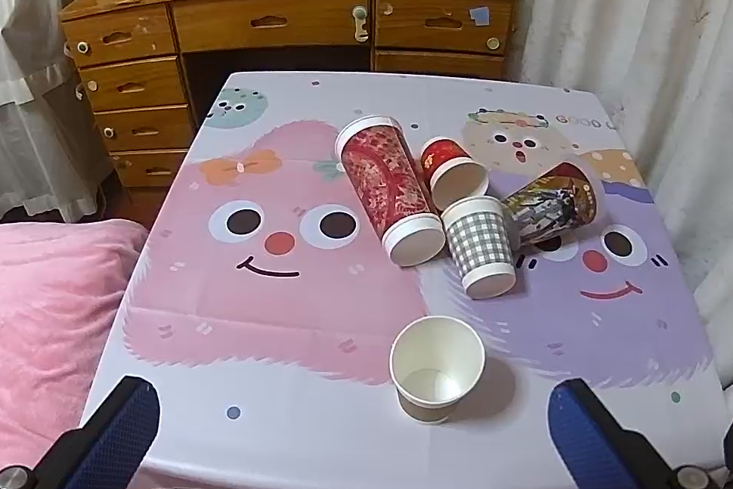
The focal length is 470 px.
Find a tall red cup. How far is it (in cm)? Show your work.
Pixel: (369, 148)
Edges: (361, 203), (419, 178)
Apparent size = sqrt((419 - 361)^2 + (203 - 178)^2) = 63 px
Real size ≈ 6.9 cm
Distance = focal length * real size / apparent size = 470 * 6.9 / 63 = 51.5 cm
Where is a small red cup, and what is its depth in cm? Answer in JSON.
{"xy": [453, 175], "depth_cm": 53.5}
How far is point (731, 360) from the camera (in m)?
0.387
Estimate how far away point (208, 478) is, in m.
0.362
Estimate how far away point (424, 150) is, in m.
0.581
